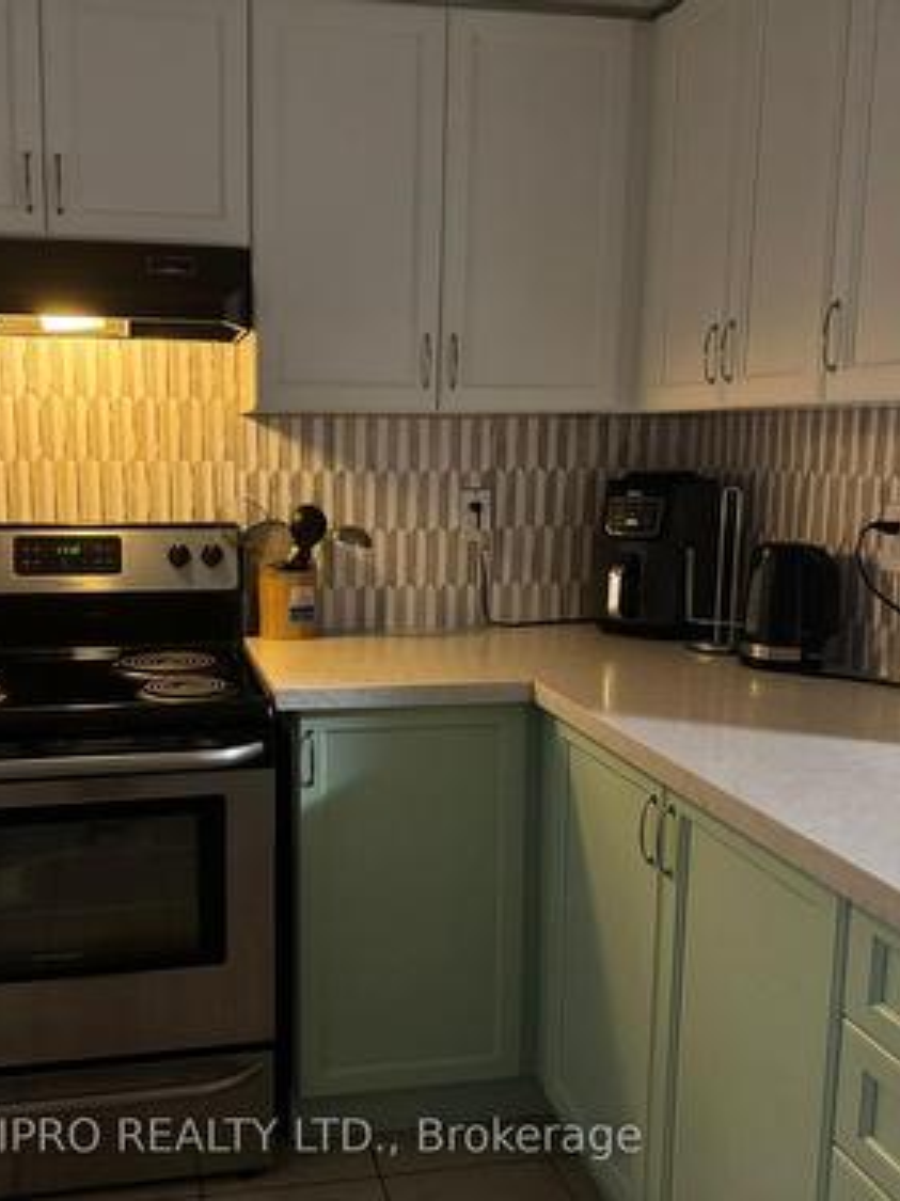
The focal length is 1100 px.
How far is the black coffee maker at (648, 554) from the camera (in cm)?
240.4
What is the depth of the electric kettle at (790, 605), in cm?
209.6
